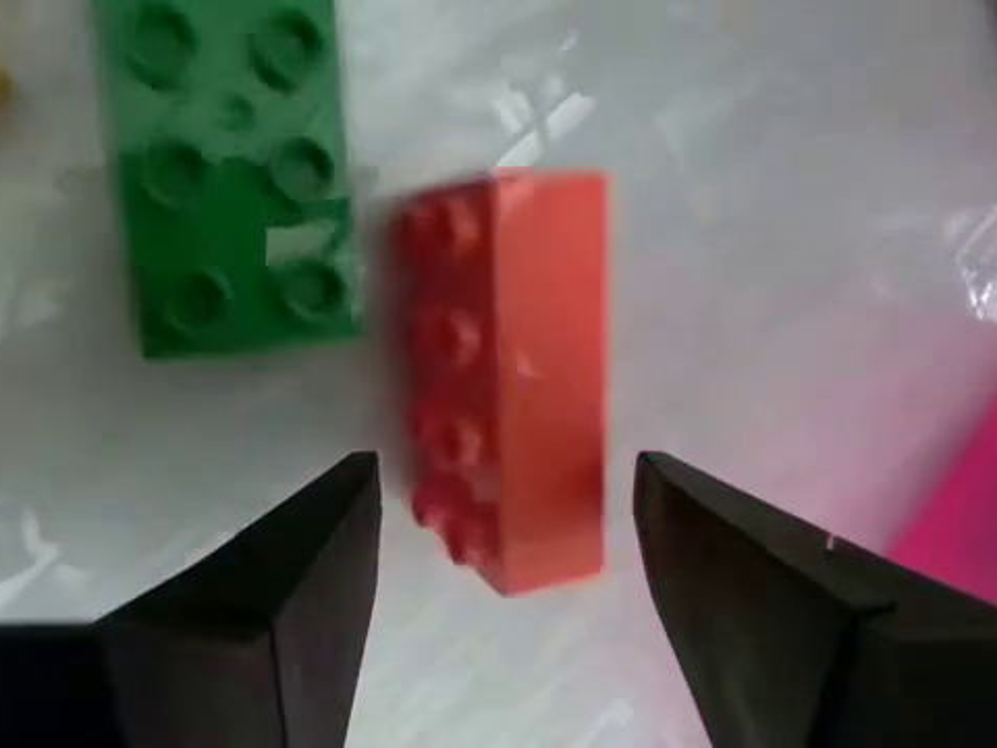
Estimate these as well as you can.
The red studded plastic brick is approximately four centimetres in width.
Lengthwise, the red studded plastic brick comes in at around seven centimetres.
